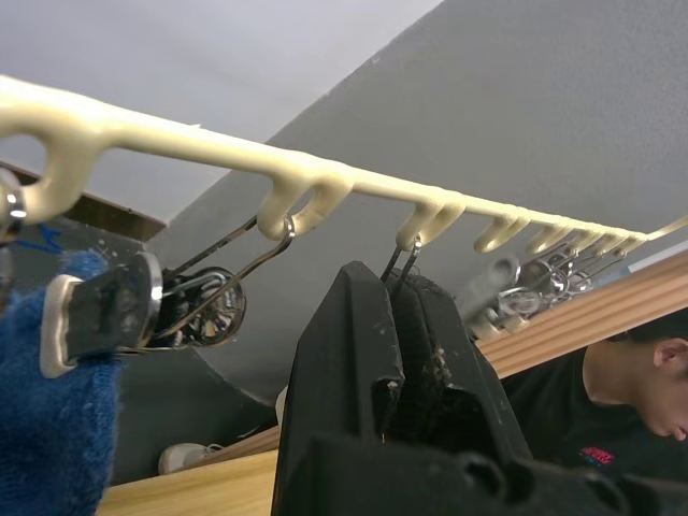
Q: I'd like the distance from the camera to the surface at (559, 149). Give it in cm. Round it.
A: 57
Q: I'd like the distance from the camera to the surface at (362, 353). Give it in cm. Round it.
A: 6
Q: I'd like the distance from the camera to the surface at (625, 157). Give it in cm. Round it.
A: 51
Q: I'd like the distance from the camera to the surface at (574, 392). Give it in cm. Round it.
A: 74
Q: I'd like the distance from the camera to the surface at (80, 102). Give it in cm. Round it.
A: 6
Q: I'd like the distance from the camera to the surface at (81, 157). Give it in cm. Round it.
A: 7
